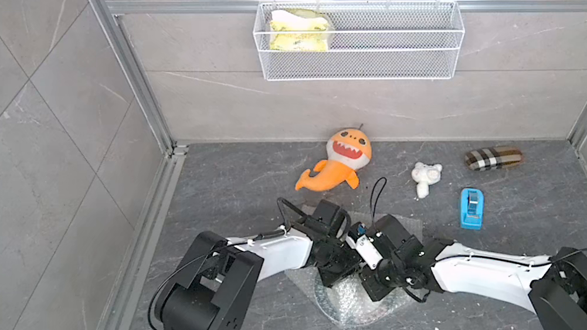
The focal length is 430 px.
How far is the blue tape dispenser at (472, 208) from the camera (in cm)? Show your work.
Opposite edges: (472, 186), (472, 230)
Real span ≈ 10.9 cm
Span in pixels = 230 − 186 = 44 px
Depth = focal length × real span ÷ span in pixels = 430 × 10.9 ÷ 44 = 106.5 cm
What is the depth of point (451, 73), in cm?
95.9
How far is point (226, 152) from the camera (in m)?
1.208
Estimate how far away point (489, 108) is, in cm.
118.0
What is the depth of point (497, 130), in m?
1.238
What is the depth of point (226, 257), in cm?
56.2
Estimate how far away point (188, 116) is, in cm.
120.1
